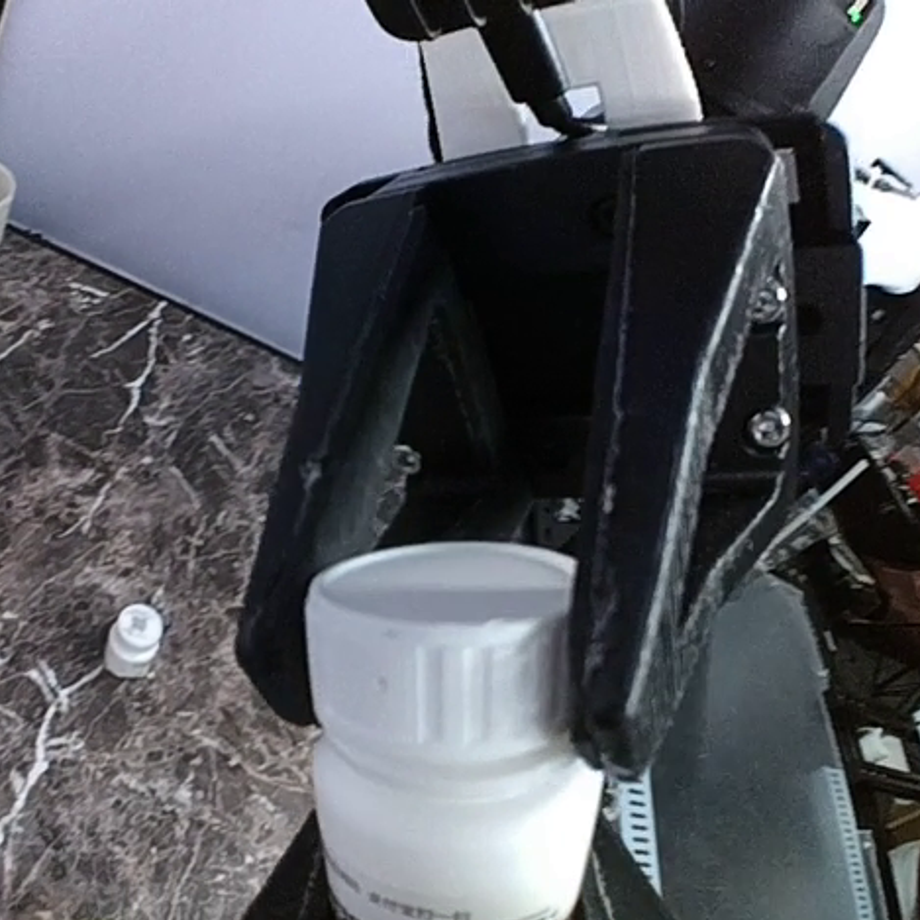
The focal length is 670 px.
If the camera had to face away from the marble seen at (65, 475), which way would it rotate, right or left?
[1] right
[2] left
1

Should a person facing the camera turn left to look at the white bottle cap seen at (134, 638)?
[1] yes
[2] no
2

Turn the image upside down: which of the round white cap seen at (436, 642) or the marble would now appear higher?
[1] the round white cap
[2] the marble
1

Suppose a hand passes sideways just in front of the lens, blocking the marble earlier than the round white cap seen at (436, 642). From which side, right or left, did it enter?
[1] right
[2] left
2

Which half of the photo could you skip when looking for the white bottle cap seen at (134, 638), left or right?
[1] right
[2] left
1

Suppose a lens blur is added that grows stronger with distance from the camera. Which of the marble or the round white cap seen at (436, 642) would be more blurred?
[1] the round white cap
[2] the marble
2

